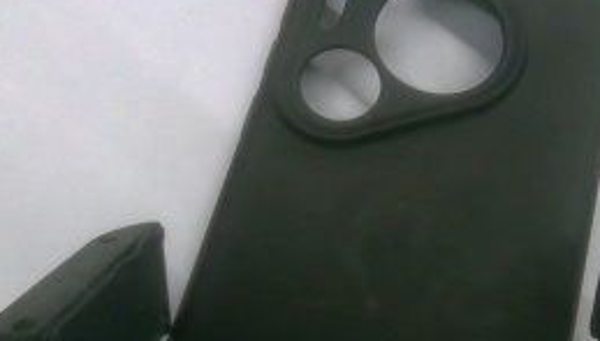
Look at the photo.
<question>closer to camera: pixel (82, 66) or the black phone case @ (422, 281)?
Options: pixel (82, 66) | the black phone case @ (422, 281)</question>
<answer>the black phone case @ (422, 281)</answer>
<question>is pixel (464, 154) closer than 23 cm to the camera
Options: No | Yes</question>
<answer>Yes</answer>
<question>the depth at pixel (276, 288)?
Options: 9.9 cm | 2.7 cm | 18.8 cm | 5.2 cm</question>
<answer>9.9 cm</answer>
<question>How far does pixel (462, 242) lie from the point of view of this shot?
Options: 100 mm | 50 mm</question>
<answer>100 mm</answer>
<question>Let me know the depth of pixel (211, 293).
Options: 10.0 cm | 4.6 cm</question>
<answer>10.0 cm</answer>
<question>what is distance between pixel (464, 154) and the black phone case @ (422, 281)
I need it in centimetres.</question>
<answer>2.9 cm.</answer>
